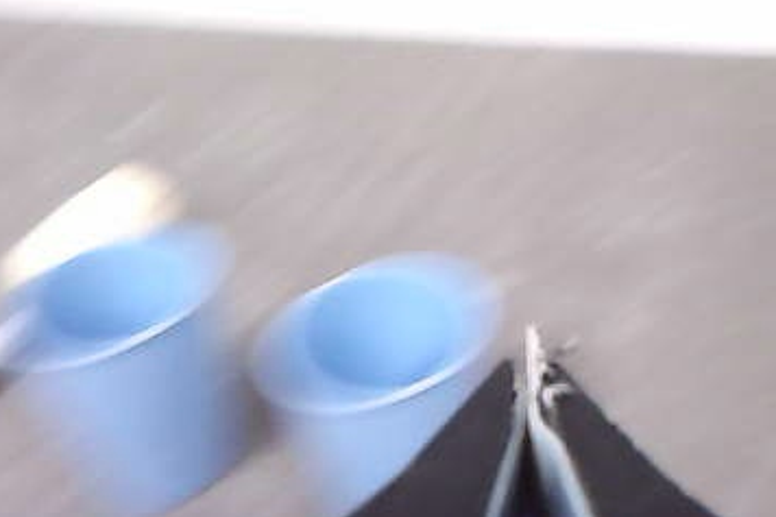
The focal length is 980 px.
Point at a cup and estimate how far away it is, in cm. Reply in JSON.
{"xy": [125, 367], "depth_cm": 39.9}
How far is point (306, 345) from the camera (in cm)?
38.5
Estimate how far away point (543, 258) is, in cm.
58.7
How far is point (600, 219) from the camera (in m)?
0.615
